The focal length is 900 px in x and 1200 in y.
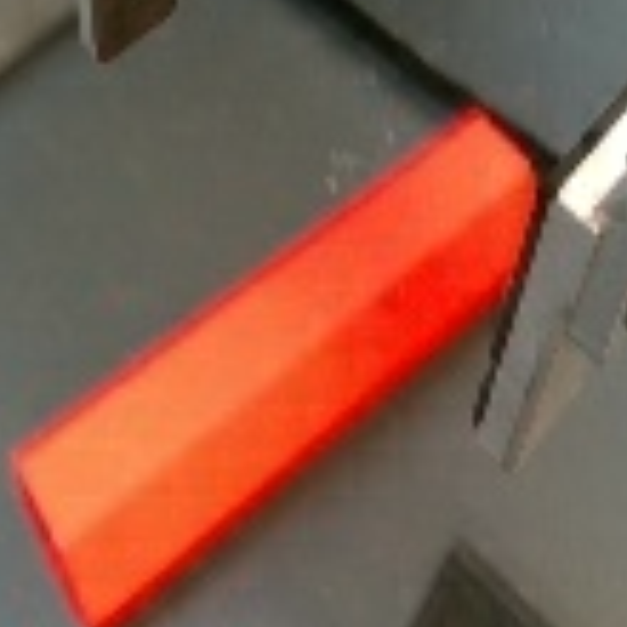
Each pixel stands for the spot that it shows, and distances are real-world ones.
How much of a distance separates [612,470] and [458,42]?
0.12 m

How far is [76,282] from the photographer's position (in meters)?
0.27

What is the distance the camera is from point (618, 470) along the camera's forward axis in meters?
0.25

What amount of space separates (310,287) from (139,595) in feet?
0.23

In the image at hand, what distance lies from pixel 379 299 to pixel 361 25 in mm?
132

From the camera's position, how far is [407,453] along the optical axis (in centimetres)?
25.0

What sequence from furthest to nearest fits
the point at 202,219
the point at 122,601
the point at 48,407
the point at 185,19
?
the point at 185,19
the point at 202,219
the point at 48,407
the point at 122,601

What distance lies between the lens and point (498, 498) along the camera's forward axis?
9.64 inches

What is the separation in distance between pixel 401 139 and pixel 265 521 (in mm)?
120

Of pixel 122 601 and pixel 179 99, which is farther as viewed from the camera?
pixel 179 99

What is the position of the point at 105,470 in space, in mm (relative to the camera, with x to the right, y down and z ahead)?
(-48, 27, 201)

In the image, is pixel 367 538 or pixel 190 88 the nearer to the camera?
pixel 367 538

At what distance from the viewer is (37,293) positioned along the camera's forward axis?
270 millimetres

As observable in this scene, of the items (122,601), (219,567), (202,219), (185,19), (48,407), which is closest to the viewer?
(122,601)

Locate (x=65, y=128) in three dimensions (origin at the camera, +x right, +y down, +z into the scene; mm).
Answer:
(-86, -48, 305)

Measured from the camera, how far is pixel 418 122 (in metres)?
0.31

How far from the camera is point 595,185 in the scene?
10.9cm

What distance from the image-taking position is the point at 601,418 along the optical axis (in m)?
0.26

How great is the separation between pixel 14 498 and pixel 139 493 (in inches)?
2.17

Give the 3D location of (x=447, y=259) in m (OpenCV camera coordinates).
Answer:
(0.035, -0.011, 0.242)

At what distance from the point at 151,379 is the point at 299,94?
0.13m

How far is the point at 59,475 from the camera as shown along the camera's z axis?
20.0 cm

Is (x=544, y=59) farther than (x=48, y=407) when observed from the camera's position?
Yes
